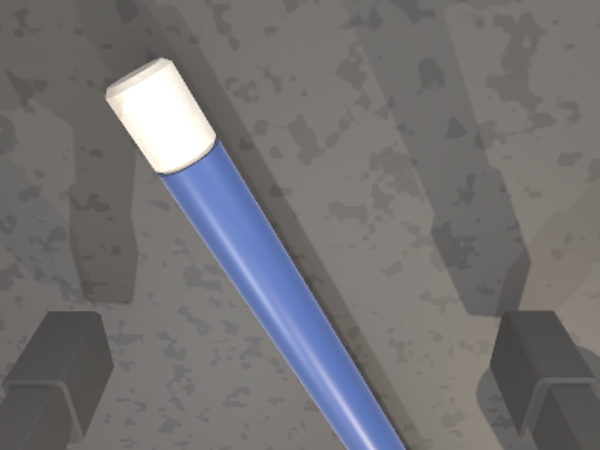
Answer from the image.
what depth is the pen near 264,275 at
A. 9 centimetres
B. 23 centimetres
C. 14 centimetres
A
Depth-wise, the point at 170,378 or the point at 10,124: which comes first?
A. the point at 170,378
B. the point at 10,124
B
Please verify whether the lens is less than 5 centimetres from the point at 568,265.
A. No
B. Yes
A
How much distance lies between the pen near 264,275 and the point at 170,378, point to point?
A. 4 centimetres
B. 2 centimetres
A
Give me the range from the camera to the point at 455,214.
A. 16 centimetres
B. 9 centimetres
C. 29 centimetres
B
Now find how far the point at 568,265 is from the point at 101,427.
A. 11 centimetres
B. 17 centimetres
A
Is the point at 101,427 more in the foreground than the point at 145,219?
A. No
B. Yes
A
